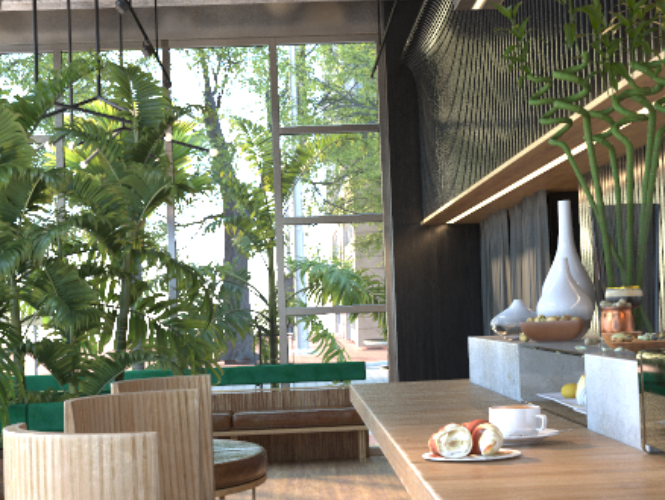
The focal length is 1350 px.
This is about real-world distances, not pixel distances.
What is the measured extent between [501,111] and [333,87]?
4934 millimetres

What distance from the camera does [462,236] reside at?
11952 millimetres

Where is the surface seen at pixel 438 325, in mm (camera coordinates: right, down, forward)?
(934, 670, 11906)

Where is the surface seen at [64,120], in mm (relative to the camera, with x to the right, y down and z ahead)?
(-2407, -1160, 12131)

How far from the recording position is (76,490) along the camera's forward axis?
2.26 m

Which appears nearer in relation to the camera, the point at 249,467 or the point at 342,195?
the point at 249,467

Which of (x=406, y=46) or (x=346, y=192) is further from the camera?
(x=346, y=192)

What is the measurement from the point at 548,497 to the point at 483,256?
388 inches

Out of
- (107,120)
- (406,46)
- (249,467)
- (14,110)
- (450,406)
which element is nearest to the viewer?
(450,406)

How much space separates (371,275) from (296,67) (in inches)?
78.8

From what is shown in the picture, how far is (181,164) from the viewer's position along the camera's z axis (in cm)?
1214

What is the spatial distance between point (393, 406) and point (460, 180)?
232 inches

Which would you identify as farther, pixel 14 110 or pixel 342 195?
pixel 342 195

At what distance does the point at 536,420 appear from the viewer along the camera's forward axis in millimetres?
2451

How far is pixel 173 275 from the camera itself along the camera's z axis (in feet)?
29.0

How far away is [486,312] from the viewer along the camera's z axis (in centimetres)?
1145

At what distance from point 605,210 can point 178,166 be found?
8.69 m

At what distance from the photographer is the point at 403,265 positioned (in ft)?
39.1

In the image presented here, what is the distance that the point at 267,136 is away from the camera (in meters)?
12.2

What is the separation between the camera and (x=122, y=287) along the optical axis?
337 inches

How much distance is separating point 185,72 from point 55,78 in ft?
11.0

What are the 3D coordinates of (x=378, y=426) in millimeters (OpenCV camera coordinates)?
(105, 398, 3050)

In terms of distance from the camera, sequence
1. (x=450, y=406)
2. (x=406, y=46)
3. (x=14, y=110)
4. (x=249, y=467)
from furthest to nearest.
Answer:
(x=406, y=46), (x=14, y=110), (x=249, y=467), (x=450, y=406)
